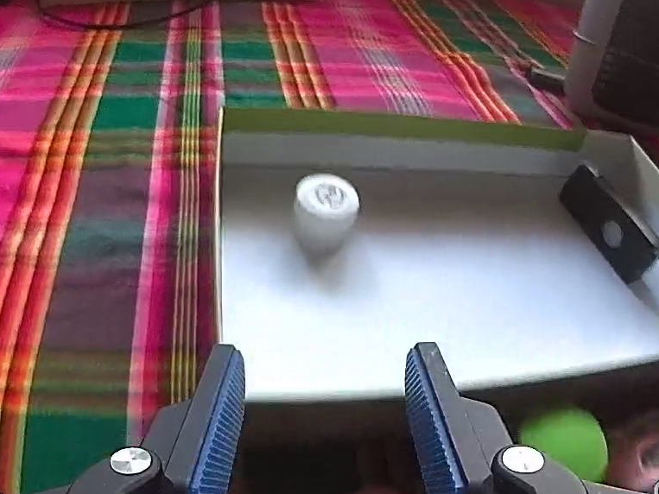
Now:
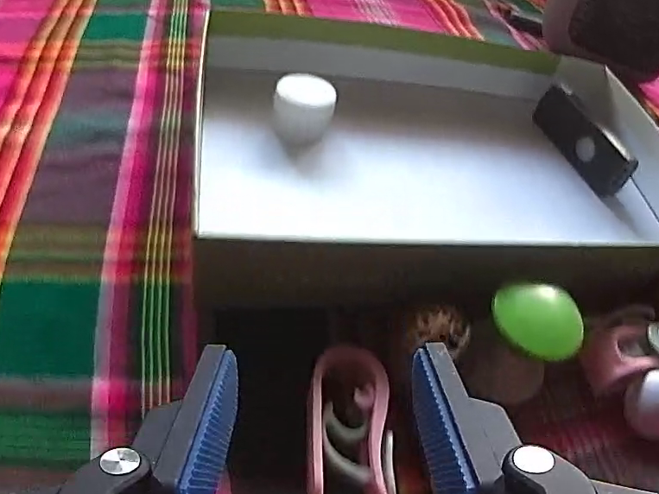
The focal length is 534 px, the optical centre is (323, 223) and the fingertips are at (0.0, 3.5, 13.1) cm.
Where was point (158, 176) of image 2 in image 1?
[178, 296]
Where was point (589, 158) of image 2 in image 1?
[616, 243]
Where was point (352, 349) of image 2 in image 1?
[381, 490]
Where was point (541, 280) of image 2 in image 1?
[567, 398]
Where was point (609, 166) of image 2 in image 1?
[636, 251]
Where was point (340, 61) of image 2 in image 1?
[361, 152]
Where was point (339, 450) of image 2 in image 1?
out of view
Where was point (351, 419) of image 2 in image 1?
out of view
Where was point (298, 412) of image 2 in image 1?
out of view
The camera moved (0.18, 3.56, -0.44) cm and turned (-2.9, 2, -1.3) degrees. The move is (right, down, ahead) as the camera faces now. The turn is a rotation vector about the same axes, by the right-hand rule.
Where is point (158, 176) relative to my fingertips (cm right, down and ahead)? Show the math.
Match in image 1: (178, 296)
Lens distortion: small
Corrected for the turn = (178, 296) rotated by (2.9, -2, 1.3) degrees = (157, 266)
Disparity in y = 266 - 176 = 90 px
Pixels from centre = 266 - 223 = 43 px
Depth = (focal length × move down - pixels from centre × move ahead) / disparity = (534 × 3.56 - 43 × (-0.44)) / 90 = (1901.04 - (-18.92)) / 90 = 1919.96 / 90 = 21.3 cm
Right of the camera ≈ -6.8 cm
Down from the camera ≈ -1.9 cm
Offset = (right, down, depth) - fingertips = (-6.8, -1.9, 21.3) - (0.0, 3.5, 13.1) = (-6.8, -5.4, 8.2) cm
Would the fingertips close on that exact spot? no
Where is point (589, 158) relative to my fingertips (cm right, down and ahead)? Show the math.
Match in image 1: (616, 243)
Lens distortion: too large to triangulate
Depth ≈ 25.8 cm
Right of the camera ≈ 14.1 cm
Down from the camera ≈ -3.5 cm
Offset = (right, down, depth) - fingertips = (14.1, -3.5, 25.8) - (0.0, 3.5, 13.1) = (14.1, -7.0, 12.7) cm
Would the fingertips close on that exact spot? no
